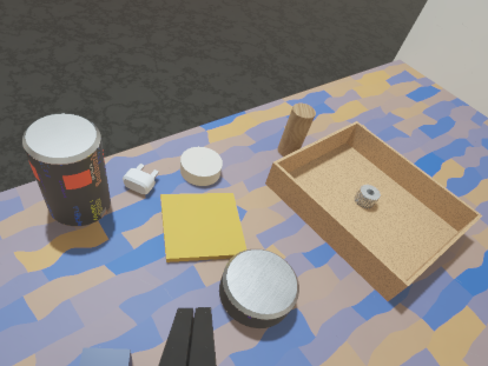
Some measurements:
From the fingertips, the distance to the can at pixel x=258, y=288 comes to 0.208 metres.
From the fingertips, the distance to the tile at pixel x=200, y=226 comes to 0.275 metres.
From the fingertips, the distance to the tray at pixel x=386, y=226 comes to 0.411 metres.
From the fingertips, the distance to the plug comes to 0.317 metres.
